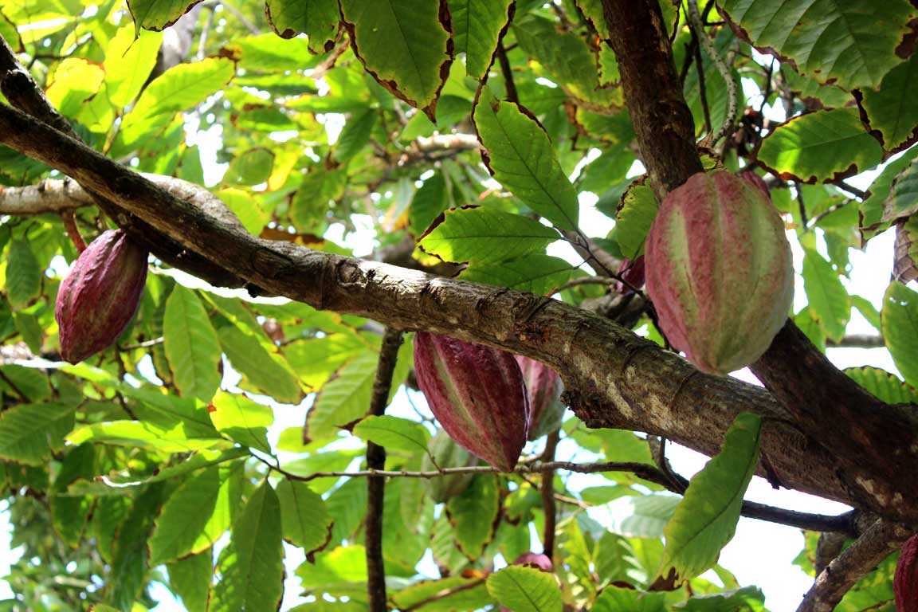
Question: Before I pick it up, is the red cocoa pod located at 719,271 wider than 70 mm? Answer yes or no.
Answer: yes

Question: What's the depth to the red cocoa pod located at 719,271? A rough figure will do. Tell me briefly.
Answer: I'd say 968 mm.

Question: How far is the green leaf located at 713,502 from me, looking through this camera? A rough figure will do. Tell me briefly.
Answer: Maybe 972 mm.

